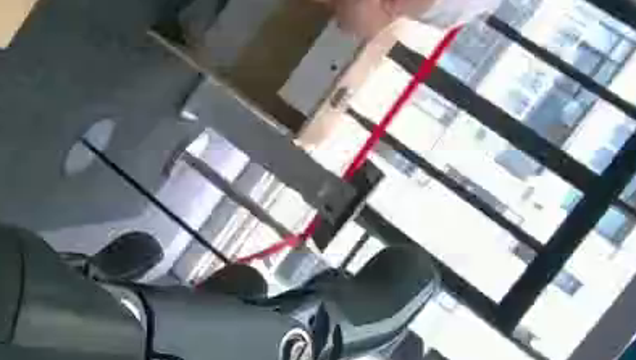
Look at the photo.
the surface at 75,28 range from camera (feet) ... 7.4
the surface at 5,204 depth value (feet) ... 8.7
the surface at 589,173 depth value (feet) ... 15.0
